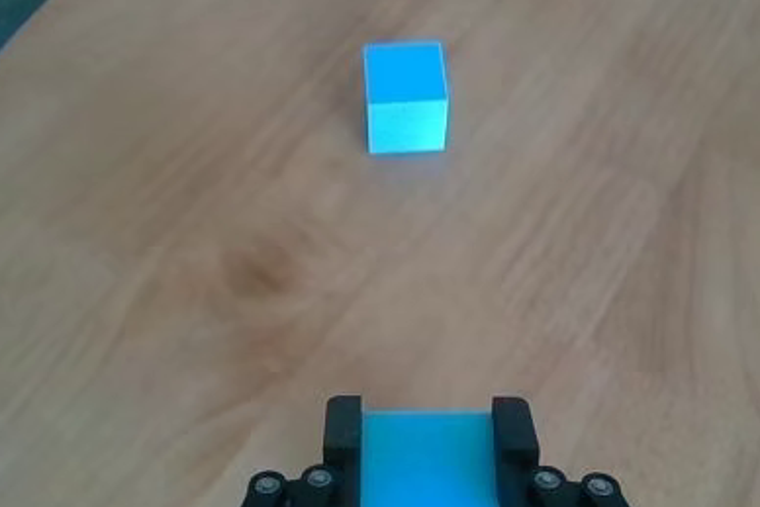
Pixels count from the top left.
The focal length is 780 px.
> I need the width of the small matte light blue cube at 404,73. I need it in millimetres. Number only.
29
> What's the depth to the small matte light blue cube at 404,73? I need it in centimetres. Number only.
29.0
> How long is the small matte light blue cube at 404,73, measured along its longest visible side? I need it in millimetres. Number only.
41
